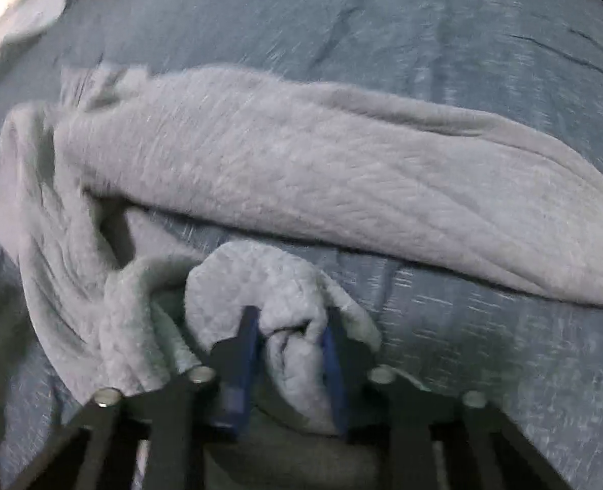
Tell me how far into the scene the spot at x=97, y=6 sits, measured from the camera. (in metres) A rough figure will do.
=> 0.54
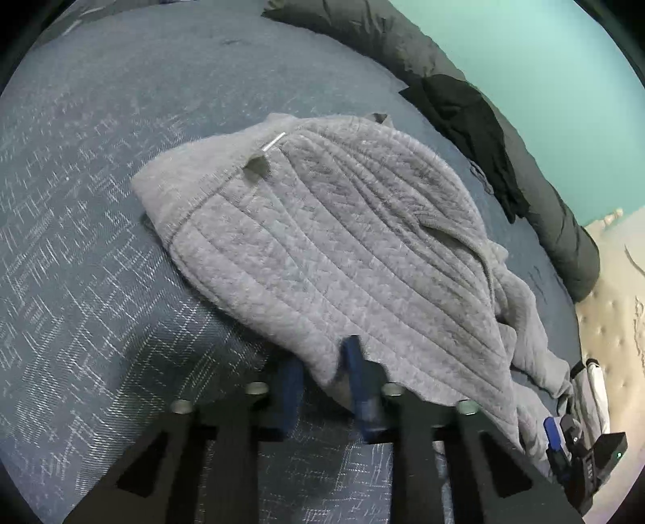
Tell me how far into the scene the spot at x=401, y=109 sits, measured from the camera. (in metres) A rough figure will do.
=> 0.44
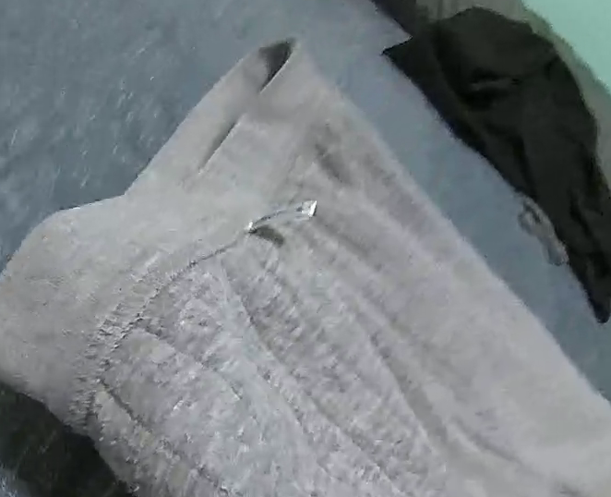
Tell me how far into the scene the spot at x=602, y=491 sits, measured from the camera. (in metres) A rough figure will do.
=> 0.37
